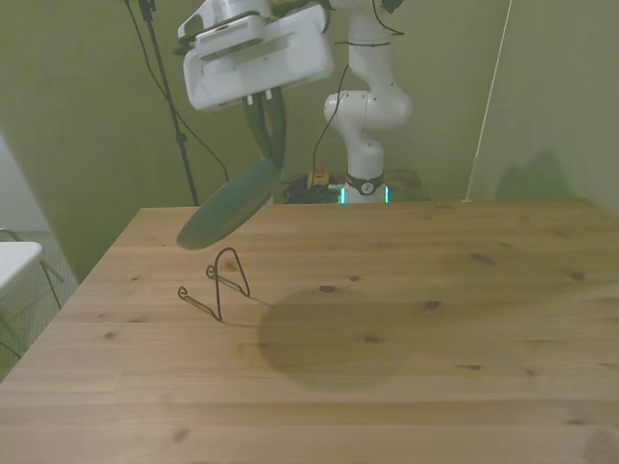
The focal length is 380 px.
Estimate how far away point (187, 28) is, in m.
0.483
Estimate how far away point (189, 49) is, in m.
0.495
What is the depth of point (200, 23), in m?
0.475
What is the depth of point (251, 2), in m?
0.450
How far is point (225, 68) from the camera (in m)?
0.494
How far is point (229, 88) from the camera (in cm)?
49.8
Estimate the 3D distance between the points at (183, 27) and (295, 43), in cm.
15.0
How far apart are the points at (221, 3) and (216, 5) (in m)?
0.009
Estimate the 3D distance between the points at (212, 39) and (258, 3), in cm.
7.4
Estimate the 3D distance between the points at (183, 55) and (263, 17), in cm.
11.9
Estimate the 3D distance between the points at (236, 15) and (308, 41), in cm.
9.0
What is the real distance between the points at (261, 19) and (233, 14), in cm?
3.8
